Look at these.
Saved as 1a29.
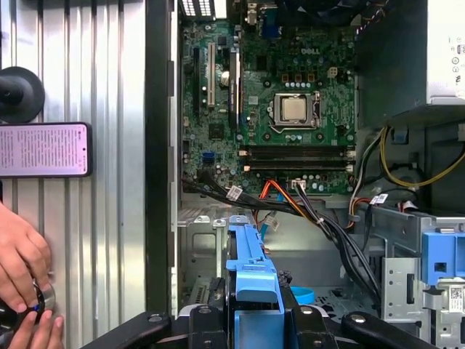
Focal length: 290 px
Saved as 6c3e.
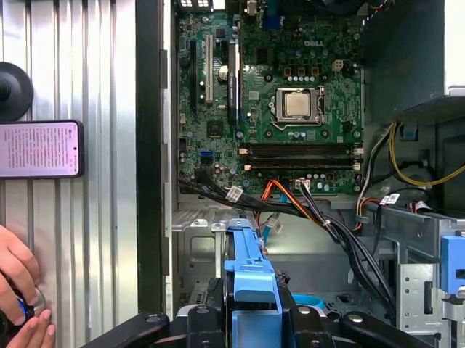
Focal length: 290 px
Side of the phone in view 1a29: left.
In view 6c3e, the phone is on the left.
